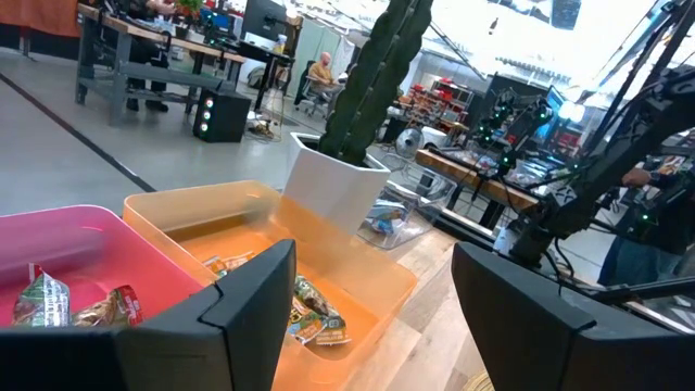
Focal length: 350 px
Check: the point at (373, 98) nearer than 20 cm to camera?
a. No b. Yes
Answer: a. No
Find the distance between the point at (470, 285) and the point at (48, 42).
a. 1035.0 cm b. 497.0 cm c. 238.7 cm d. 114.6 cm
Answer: b. 497.0 cm
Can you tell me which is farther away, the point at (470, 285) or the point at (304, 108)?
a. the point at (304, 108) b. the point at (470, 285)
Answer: a. the point at (304, 108)
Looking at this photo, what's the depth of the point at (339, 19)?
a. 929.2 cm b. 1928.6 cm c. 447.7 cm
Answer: c. 447.7 cm
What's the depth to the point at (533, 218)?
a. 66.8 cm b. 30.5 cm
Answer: a. 66.8 cm
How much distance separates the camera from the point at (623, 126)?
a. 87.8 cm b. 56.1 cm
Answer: b. 56.1 cm
